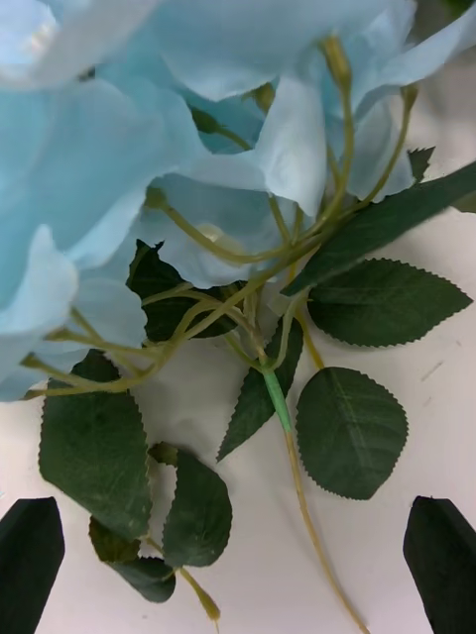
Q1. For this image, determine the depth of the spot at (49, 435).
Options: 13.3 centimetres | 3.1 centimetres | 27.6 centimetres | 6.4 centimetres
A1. 13.3 centimetres

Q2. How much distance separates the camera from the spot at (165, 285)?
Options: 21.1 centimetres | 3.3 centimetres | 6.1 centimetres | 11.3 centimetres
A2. 11.3 centimetres

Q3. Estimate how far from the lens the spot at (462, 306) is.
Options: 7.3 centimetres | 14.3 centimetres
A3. 14.3 centimetres

